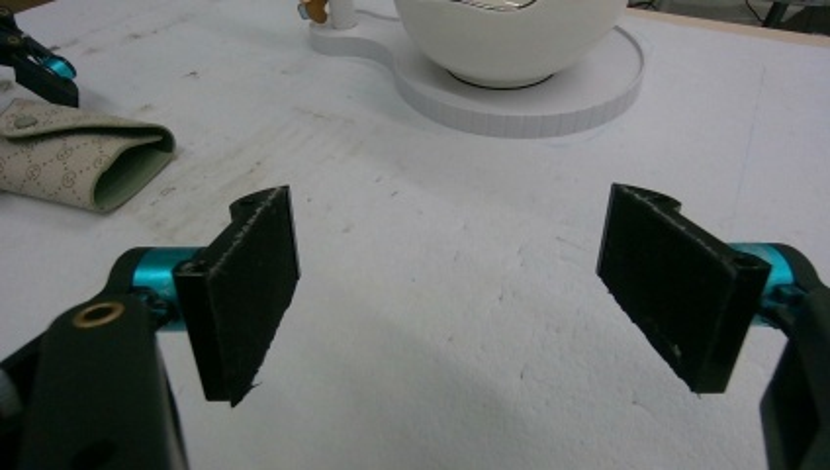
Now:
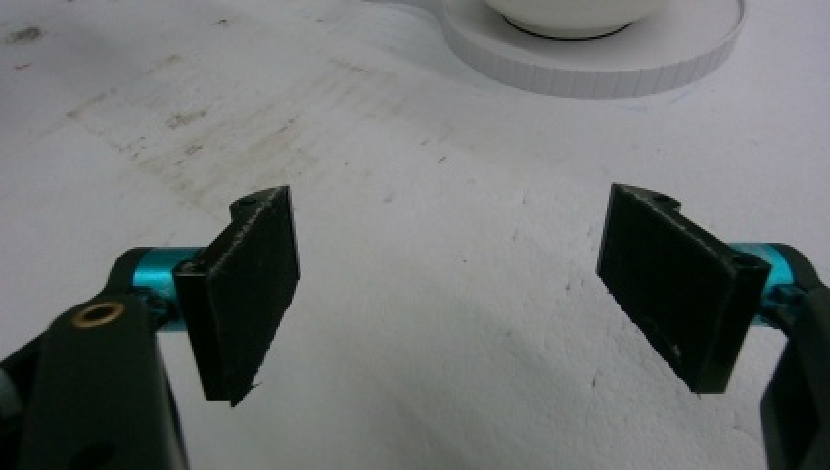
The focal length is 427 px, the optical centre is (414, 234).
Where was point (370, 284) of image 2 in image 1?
[331, 304]
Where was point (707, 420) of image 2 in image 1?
[612, 398]
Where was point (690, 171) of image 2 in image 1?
[602, 197]
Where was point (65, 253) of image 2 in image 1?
[44, 290]
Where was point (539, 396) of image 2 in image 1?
[476, 389]
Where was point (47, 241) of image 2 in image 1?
[25, 280]
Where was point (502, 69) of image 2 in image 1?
[445, 114]
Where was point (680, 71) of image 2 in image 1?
[593, 114]
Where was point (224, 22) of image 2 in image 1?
[193, 75]
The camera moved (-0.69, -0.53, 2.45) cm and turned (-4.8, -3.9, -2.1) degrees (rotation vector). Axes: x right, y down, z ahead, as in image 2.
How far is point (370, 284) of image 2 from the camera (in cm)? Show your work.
Match in image 1: (331, 304)
Lens distortion: small
Corrected for the turn = (331, 304) rotated by (4.8, 3.9, 2.1) degrees = (360, 265)
Parallax in y = 265 - 284 = -19 px
Pixels from centre = 265 - 234 = 31 px
Depth = (focal length * move down - pixels from centre * move ahead) / parallax = (427 * (-0.53) - 31 * 2.45) / (-19) = (-226.31 - 75.95) / (-19) = -302.26 / (-19) = 15.9 cm
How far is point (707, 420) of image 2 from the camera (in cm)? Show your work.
Match in image 1: (612, 398)
Lens distortion: small
Corrected for the turn = (612, 398) rotated by (4.8, 3.9, 2.1) degrees = (636, 371)
Parallax in x = 636 - 707 = -71 px
Pixels from centre = 636 - 414 = 222 px
Depth = (focal length * move right - pixels from centre * move ahead) / parallax = (427 * (-0.69) - 222 * 2.45) / (-71) = (-294.63 - 543.9) / (-71) = -838.53 / (-71) = 11.8 cm
